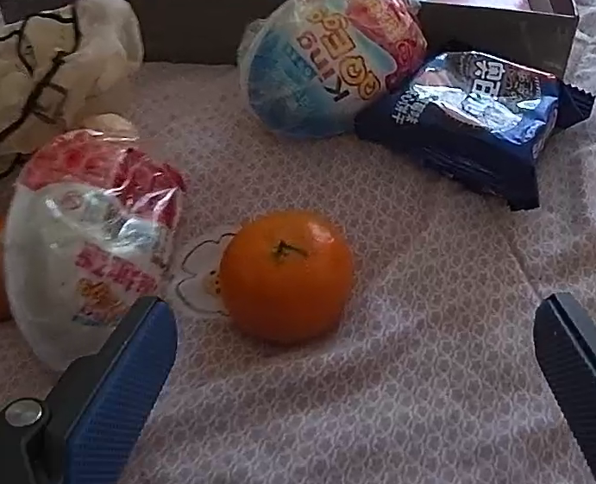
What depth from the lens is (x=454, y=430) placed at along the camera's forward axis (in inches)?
4.99

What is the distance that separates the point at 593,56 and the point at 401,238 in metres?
0.161

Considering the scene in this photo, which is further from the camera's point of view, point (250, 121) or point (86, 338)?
point (250, 121)

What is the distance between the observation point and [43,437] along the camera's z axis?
0.239ft

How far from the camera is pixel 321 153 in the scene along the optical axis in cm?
19.0

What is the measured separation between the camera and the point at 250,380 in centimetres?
13.8

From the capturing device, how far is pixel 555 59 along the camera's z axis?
0.201 metres

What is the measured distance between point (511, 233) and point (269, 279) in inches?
3.22

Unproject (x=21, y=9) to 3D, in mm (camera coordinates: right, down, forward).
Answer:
(-156, -119, 242)

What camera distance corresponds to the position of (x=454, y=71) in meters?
0.181

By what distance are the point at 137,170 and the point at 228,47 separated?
0.112 meters

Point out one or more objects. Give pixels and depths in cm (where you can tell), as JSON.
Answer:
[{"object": "snack bowl", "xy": [89, 246], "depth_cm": 12.5}, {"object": "box", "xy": [555, 4]}, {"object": "blue packet", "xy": [473, 121], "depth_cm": 16.2}]

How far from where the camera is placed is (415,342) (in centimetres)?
14.5

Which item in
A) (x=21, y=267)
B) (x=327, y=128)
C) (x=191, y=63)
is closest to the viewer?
(x=21, y=267)

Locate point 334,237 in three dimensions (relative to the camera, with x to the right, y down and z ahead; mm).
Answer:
(10, -1, 146)

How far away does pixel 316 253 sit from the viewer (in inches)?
5.56

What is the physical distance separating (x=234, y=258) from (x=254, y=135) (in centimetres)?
7.1

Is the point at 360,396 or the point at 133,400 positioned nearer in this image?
the point at 133,400
